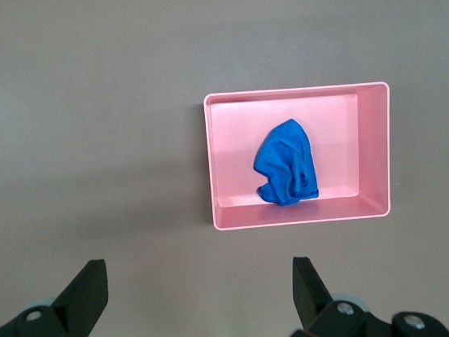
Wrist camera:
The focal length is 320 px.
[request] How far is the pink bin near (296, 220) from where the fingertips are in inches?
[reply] about 17.5 inches
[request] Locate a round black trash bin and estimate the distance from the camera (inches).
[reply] round black trash bin not found
